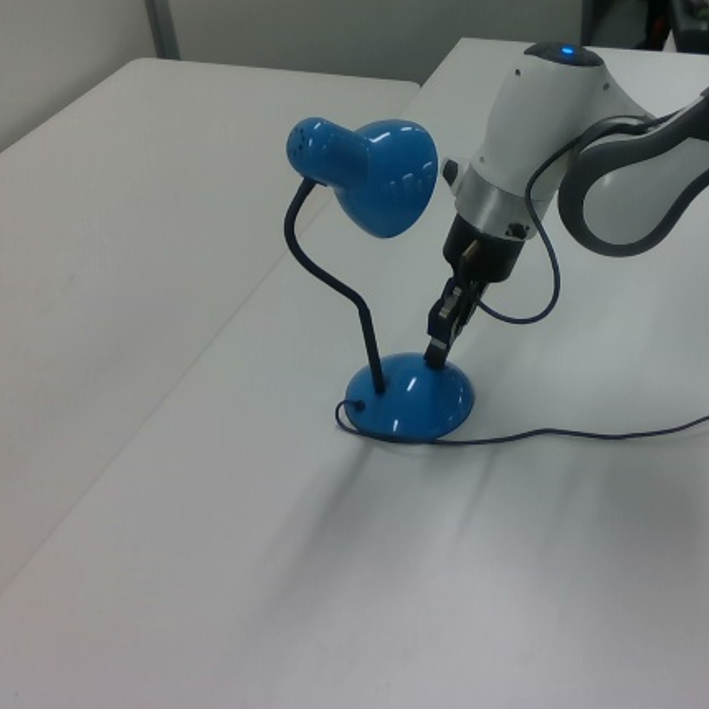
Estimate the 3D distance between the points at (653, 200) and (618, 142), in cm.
6.0
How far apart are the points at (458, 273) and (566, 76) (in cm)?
21.9
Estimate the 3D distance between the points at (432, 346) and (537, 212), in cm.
19.6
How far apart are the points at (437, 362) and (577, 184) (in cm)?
29.8
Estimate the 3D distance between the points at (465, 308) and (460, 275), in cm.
5.2
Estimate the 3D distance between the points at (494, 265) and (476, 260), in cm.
1.9
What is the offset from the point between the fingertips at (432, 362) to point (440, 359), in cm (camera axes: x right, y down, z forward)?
0.8, -0.4, -1.4
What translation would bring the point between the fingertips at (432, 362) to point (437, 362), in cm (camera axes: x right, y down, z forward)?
0.5, -0.1, -1.7
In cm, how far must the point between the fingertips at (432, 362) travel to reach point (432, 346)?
3.1
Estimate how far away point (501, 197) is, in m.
0.933
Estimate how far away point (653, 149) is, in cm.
81.8
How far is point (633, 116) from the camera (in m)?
0.906
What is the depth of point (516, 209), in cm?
93.8
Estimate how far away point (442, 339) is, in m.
1.032
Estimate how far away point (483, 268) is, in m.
0.980
